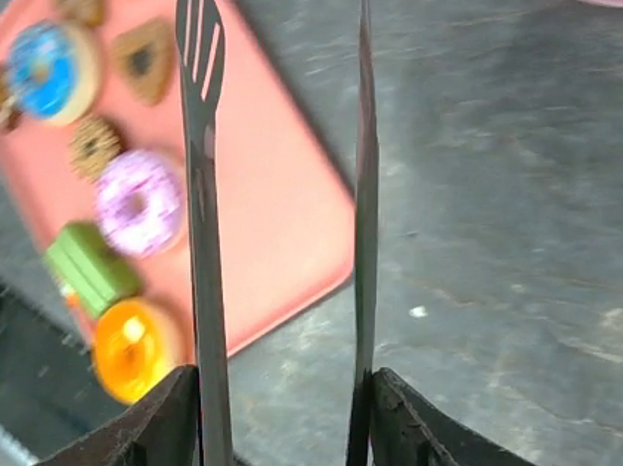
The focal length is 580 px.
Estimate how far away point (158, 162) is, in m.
0.359
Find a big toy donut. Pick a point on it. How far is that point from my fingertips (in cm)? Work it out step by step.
Where the fingertips would meet: at (281, 378), depth ≈ 14.9 cm
Big toy donut: at (53, 71), depth ≈ 38.3 cm
Forward = object depth - fingertip depth = 38.3 - 14.9 = 23.4 cm
Right of the fingertips ≈ -15.6 cm
Down from the fingertips ≈ -17.7 cm
Distance = sqrt(forward^2 + right^2 + down^2) = sqrt(23.4^2 + (-15.6)^2 + (-17.7)^2) = 33.2 cm
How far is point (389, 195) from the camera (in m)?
0.332
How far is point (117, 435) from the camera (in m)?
0.099
